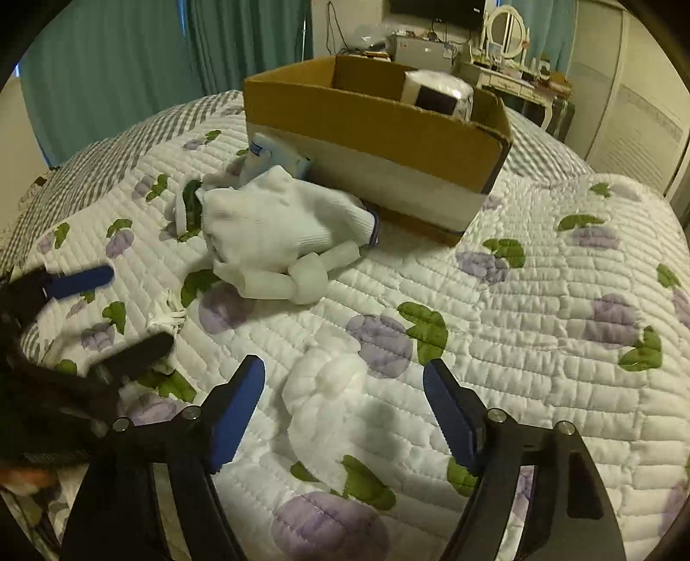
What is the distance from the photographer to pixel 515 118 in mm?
394

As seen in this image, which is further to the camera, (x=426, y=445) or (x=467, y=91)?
(x=467, y=91)

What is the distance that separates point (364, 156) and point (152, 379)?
0.700 ft

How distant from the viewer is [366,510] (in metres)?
0.09

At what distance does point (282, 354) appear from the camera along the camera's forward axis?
155 mm

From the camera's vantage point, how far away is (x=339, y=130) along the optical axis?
6.46 inches

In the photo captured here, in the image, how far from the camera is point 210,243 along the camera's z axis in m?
0.14

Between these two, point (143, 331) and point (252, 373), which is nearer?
point (252, 373)

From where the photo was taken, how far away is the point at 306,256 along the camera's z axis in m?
0.18

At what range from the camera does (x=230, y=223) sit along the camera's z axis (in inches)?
5.66

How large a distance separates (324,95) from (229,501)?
0.24 m

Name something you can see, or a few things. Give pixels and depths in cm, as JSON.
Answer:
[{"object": "quilted bed", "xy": [539, 345], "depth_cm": 12.4}, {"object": "fluffy wad", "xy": [328, 380], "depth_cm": 14.6}, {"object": "cardboard box", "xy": [371, 130], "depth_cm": 15.6}]

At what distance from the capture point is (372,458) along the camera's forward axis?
0.11m

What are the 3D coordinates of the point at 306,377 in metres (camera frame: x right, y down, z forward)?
(-0.022, 0.051, 0.146)

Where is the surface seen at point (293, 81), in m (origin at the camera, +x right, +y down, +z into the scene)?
(-0.053, -0.221, 0.216)

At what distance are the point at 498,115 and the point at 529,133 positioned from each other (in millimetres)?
289

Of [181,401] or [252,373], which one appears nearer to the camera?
[252,373]

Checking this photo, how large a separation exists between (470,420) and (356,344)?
0.10 m
